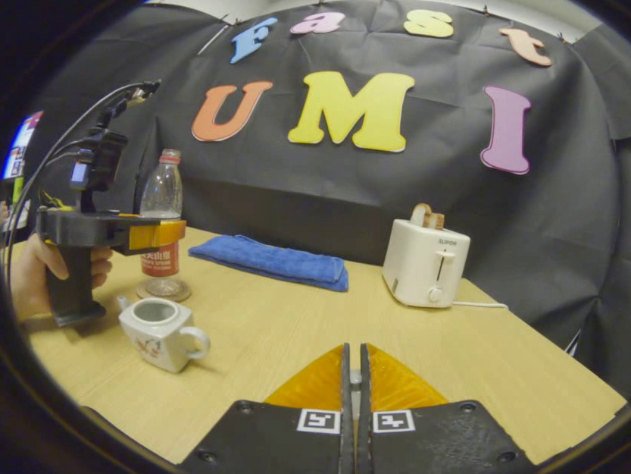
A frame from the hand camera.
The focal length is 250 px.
Would you say point (207,255) or point (353,177) is farther from the camera?
That would be point (353,177).
Would you say point (457,323) or point (159,296) is farther from the camera?
That would be point (457,323).
Would you say point (316,330) or point (511,179) is farther from the camera?
That would be point (511,179).
How far into the scene is point (308,298), counting from the camera, in inches?
Looks like 16.5 in.
